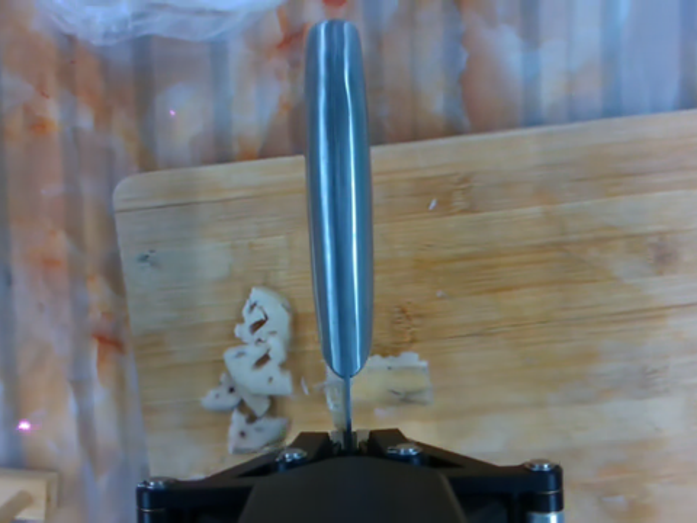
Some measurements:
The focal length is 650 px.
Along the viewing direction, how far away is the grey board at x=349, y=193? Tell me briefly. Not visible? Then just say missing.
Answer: missing
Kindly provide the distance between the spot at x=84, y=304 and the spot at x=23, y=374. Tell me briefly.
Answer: I get 5.1 cm.
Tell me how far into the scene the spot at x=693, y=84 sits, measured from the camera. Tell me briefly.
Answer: 33.5 cm or so.
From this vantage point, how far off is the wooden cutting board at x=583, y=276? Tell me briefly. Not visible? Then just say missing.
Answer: It's roughly 32.5 cm from the lens.
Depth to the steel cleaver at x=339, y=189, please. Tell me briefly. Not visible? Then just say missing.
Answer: 15.6 cm, roughly.
